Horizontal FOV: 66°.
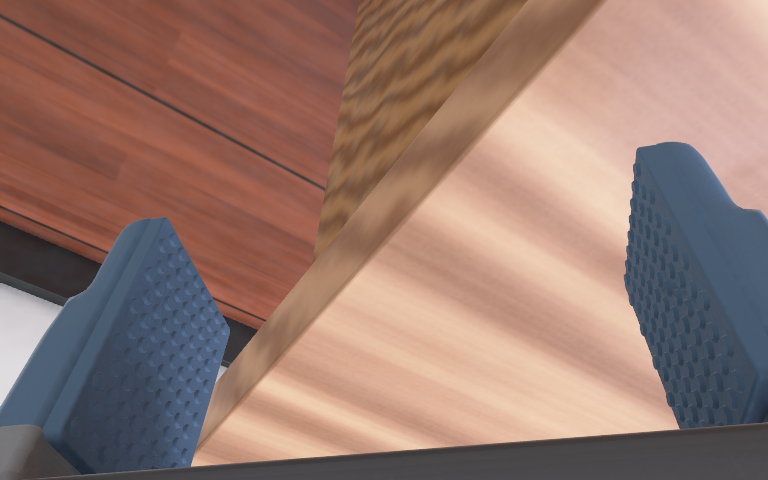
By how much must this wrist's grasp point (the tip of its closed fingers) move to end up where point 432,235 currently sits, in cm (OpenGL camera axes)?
(1.1, 0.4, -5.9)

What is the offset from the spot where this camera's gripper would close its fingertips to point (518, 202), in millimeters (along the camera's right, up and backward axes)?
(37, 14, -50)

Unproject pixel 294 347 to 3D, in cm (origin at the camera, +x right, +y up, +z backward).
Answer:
(-3.5, -4.2, -23.1)

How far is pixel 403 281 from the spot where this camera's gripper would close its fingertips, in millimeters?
75

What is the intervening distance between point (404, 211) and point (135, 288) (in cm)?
9.5

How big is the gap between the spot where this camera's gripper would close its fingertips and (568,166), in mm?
68

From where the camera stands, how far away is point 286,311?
0.839 ft

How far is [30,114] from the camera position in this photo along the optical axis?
1072 millimetres

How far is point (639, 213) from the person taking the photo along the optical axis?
11.3cm

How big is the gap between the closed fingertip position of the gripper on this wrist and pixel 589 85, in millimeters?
69

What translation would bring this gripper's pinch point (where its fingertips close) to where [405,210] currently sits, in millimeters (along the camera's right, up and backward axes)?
(2, 12, -57)

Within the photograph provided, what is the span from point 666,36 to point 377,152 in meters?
0.294

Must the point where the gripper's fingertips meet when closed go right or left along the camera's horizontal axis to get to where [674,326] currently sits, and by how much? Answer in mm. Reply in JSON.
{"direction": "right", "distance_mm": 46}

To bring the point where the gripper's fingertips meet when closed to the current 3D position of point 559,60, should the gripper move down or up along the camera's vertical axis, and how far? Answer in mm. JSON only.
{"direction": "up", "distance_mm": 48}

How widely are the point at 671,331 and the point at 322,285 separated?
0.476 feet

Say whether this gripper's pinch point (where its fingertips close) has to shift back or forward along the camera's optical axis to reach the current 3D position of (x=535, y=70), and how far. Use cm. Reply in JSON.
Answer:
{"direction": "forward", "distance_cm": 2.3}

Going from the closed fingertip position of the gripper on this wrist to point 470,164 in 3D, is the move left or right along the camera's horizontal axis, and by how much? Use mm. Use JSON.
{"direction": "right", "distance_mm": 21}

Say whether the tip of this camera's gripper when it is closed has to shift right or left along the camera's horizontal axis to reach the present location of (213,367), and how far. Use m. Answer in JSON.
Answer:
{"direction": "left", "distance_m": 0.044}

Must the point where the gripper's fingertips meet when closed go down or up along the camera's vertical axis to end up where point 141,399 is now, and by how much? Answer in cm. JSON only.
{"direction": "down", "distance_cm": 2.6}

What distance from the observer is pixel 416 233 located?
0.625 ft
